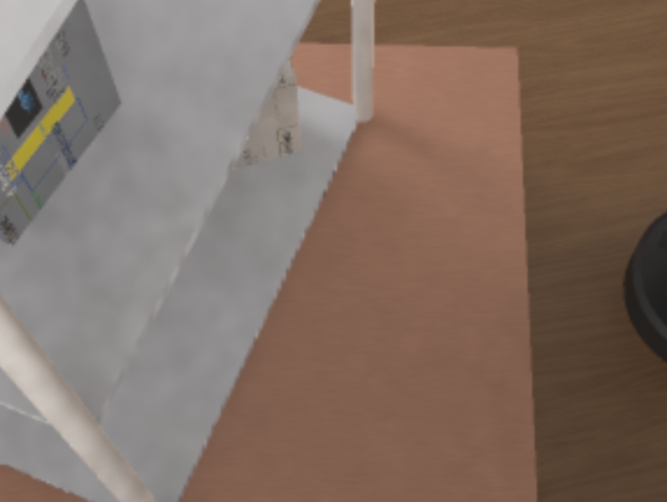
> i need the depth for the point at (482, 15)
31.5 inches
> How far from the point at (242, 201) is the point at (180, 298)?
3.1 inches
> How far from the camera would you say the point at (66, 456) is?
25.9 inches
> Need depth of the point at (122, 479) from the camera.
20.0 inches
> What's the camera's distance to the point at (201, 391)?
26.5 inches
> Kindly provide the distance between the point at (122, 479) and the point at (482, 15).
17.8 inches
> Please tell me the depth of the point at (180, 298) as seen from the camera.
27.6 inches
